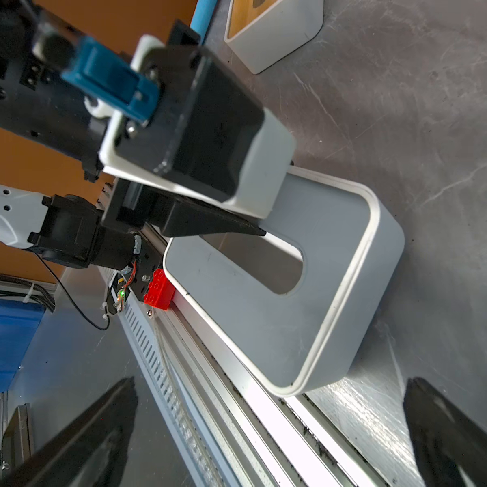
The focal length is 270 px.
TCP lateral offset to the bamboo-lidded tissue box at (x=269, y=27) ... left 0.5 cm
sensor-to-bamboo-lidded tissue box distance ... 35.3 cm
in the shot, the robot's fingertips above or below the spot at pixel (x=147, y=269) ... below
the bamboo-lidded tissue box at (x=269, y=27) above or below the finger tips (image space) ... above
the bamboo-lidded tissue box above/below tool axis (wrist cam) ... up 15.7 cm
